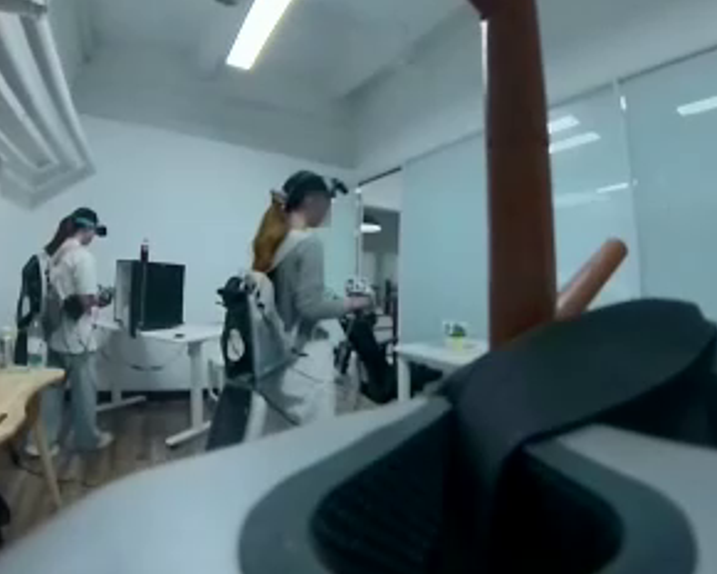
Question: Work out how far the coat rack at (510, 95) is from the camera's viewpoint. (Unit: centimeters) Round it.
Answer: 15

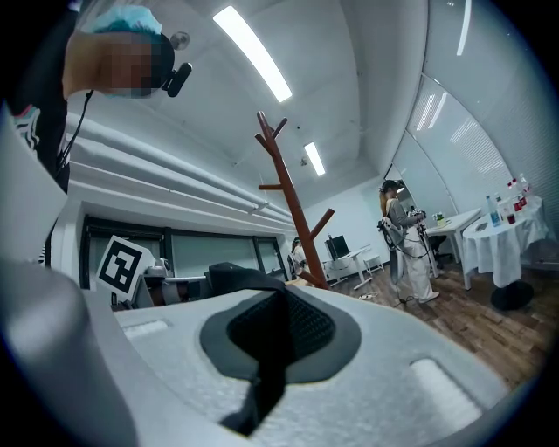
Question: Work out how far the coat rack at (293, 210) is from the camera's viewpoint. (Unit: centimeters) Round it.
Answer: 36

